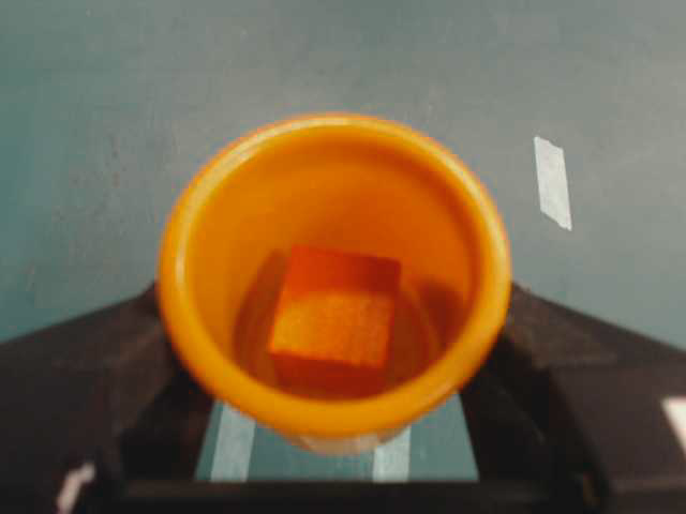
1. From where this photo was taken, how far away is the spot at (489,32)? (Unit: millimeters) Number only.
316
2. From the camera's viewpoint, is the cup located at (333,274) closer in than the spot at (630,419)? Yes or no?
No
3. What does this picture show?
It shows a gripper's view of a yellow-orange cup with a darker orange block inside, over a green surface.
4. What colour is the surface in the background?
It is a dull grey-green.
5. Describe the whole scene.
A yellow-orange cup sits between the dark jaws of a gripper, with a darker orange block inside it. Behind it is a dull green surface with a few pale strips on it.
